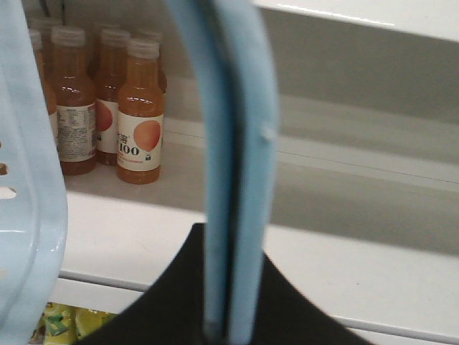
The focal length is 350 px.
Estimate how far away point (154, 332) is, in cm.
6.0
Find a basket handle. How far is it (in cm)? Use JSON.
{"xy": [237, 158], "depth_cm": 7.1}
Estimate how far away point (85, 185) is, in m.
0.525
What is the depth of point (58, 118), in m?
0.503
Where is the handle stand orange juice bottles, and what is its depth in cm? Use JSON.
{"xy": [139, 115], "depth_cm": 49.5}
